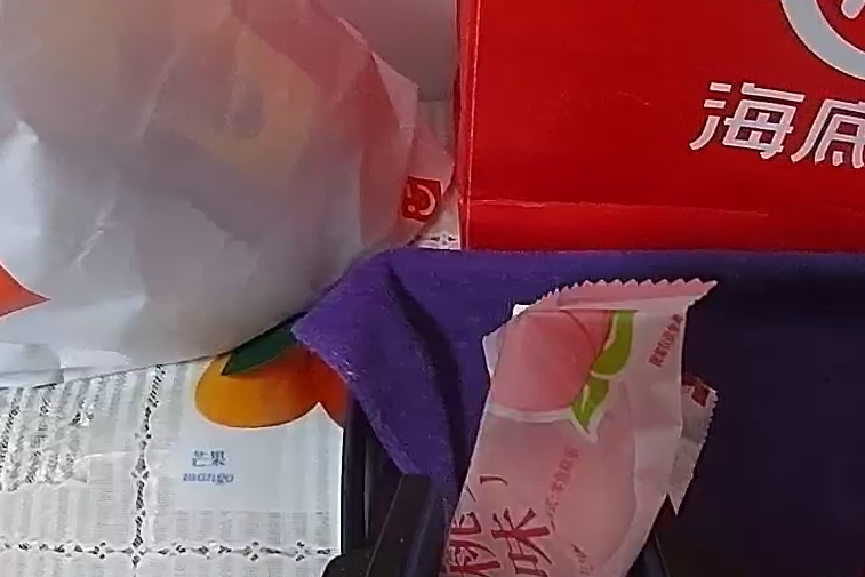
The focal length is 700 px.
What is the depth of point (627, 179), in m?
0.21
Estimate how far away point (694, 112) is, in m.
0.19
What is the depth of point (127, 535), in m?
0.19
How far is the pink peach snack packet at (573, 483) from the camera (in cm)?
9.9
